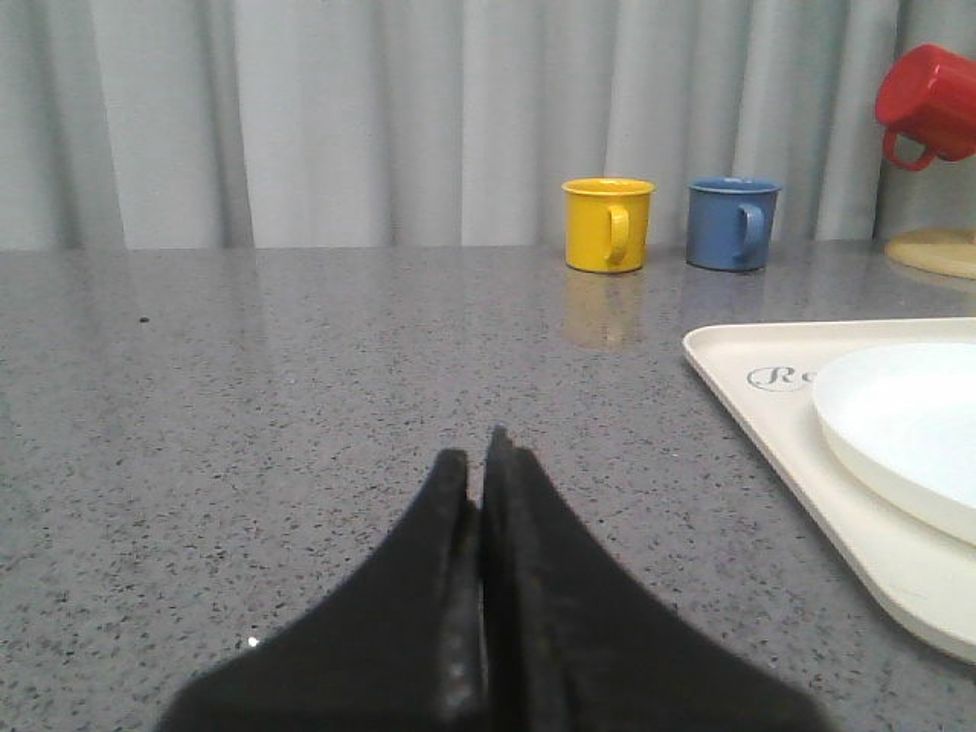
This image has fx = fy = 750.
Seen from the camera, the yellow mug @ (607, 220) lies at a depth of 61 cm.
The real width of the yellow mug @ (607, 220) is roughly 7 cm.
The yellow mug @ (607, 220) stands 7 cm high.
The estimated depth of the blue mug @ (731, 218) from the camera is 62 cm.
